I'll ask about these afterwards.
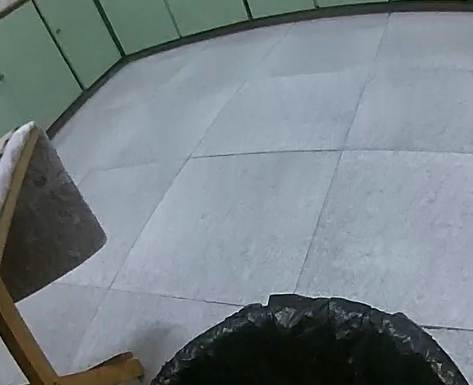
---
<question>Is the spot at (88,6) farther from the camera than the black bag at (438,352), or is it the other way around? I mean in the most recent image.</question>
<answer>the spot at (88,6)</answer>
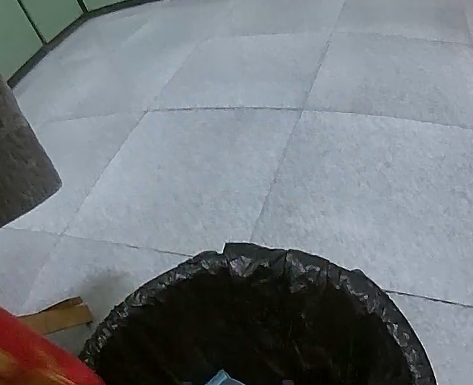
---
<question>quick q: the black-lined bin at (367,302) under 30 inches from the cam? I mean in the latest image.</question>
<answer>yes</answer>
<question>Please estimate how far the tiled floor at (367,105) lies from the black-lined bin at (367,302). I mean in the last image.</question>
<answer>30.8 inches</answer>
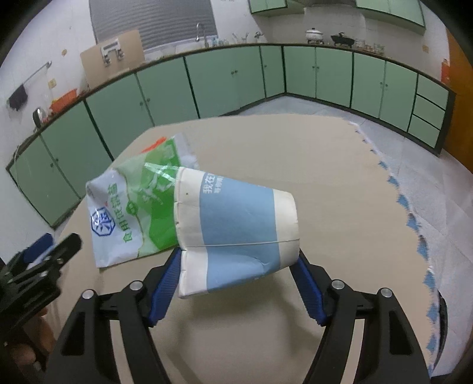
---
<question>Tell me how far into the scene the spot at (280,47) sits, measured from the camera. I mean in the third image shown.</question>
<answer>63.8 inches</answer>
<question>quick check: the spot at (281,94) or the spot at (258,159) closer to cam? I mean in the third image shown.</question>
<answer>the spot at (258,159)</answer>
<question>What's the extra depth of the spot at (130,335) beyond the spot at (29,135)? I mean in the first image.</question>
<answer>13.3 inches</answer>
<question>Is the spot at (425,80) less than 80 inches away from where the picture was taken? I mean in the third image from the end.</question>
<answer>yes</answer>
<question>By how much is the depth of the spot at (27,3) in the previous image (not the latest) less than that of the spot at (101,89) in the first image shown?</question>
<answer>18.8 inches</answer>
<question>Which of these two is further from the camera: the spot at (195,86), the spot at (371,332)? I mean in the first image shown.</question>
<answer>the spot at (195,86)</answer>
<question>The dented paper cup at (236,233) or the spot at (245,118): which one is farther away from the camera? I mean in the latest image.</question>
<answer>the spot at (245,118)</answer>
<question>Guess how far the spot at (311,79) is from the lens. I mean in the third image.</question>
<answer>66.6 inches</answer>
